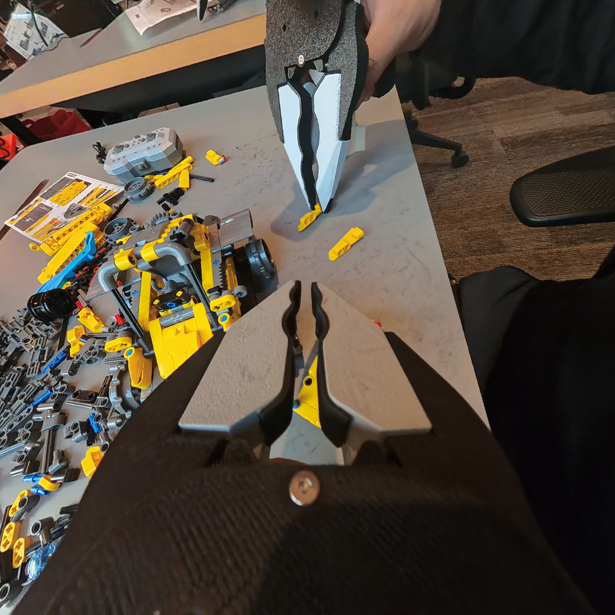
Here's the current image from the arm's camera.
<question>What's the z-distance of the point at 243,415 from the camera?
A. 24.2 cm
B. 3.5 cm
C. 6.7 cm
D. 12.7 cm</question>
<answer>C. 6.7 cm</answer>
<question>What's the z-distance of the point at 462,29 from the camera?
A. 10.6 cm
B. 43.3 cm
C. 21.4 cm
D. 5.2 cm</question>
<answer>C. 21.4 cm</answer>
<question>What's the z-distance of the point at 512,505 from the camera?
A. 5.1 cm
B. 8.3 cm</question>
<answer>A. 5.1 cm</answer>
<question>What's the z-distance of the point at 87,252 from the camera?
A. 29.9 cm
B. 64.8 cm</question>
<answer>A. 29.9 cm</answer>
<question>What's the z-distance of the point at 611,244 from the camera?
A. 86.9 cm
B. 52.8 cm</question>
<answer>A. 86.9 cm</answer>
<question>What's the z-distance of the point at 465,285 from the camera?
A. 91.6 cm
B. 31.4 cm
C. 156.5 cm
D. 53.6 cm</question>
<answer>B. 31.4 cm</answer>
